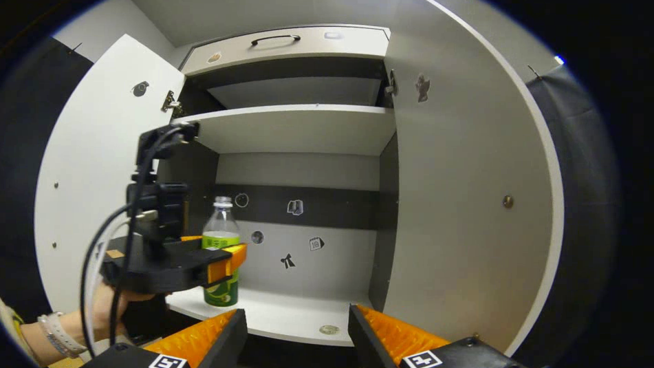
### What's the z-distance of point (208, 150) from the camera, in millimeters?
about 557mm

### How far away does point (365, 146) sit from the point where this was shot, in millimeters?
about 532mm

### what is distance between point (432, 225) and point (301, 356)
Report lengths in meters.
about 0.557m

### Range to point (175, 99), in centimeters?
about 38.0cm

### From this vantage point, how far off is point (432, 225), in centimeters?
about 21.1cm

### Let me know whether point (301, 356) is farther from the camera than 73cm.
no

